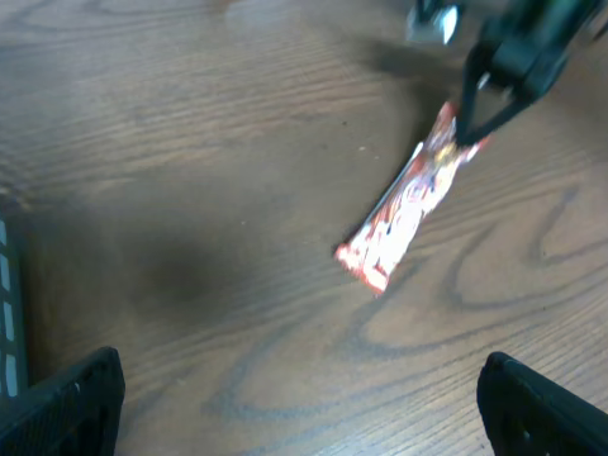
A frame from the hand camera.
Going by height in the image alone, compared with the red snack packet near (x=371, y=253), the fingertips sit lower.
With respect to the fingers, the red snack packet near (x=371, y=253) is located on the right.
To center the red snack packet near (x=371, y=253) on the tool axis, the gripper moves 0.061 meters right and 0.109 meters down.
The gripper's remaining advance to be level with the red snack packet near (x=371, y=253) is 0.247 meters.
